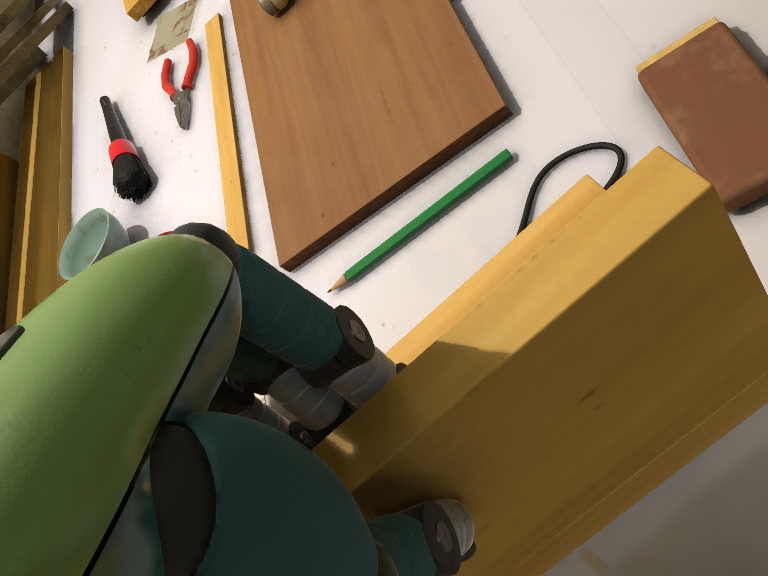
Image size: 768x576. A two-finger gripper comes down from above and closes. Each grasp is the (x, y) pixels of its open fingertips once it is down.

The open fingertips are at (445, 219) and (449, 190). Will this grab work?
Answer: No

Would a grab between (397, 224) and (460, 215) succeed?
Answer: No

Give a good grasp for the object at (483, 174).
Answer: [[411, 212], [425, 242]]

